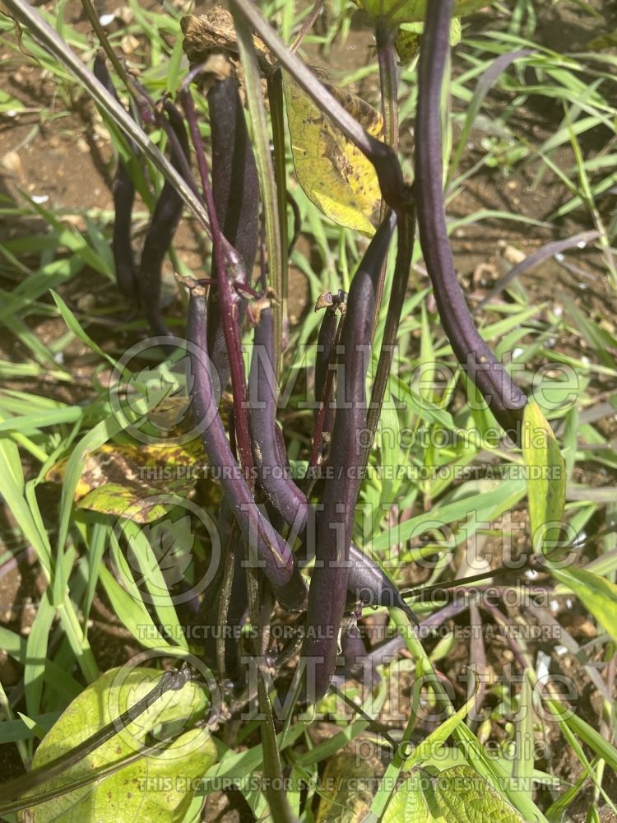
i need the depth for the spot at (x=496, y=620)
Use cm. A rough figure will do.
approximately 46 centimetres
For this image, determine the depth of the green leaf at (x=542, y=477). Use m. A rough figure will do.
approximately 0.28 metres
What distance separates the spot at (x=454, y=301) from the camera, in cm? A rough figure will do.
approximately 27 centimetres
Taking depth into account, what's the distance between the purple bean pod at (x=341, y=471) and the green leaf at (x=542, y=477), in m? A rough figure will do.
approximately 0.05 metres
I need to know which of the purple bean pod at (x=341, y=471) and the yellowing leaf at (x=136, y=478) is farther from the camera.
the yellowing leaf
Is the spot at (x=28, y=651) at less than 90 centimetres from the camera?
yes
